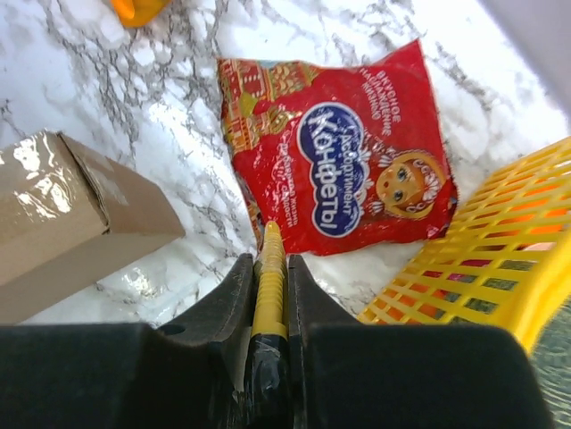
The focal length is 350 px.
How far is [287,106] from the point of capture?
31.5cm

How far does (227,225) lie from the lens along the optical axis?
1.218 ft

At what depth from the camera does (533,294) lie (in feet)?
0.481

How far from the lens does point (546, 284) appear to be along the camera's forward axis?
5.77 inches

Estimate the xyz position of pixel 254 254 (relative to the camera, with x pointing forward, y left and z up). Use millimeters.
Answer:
(373, 35, -40)

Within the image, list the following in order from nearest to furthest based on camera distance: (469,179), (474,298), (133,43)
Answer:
(474,298)
(133,43)
(469,179)

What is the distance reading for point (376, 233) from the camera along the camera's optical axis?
35.4 cm

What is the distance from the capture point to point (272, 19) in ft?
1.267

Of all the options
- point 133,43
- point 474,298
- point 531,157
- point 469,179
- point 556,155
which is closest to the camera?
point 474,298

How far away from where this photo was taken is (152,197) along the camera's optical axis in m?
0.308

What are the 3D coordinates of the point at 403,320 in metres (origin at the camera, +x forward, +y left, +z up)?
(0.263, -0.087, -0.078)

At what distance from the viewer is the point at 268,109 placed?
0.319 meters

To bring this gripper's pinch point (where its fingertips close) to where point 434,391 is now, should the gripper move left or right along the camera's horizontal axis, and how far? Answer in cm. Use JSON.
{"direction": "right", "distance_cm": 1.9}

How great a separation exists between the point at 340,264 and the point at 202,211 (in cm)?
15.8

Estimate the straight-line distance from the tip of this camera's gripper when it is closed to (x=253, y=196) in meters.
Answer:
0.188

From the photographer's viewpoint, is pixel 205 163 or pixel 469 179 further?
pixel 469 179

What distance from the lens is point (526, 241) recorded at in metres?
0.213

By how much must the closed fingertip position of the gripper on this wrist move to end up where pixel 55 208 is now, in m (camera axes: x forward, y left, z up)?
(0.028, 0.113, 0.024)

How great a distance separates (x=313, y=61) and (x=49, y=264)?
32.3cm

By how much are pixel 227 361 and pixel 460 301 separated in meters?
0.194

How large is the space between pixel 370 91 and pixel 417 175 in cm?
9.0

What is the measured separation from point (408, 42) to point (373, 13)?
52mm

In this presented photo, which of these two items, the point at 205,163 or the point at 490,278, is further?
the point at 205,163

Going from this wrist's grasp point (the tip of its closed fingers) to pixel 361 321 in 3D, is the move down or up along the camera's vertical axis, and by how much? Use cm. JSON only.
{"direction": "down", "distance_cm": 8.3}

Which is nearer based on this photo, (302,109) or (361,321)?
(302,109)

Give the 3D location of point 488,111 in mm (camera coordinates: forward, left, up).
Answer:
(405, -234, 123)

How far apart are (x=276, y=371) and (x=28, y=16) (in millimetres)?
459
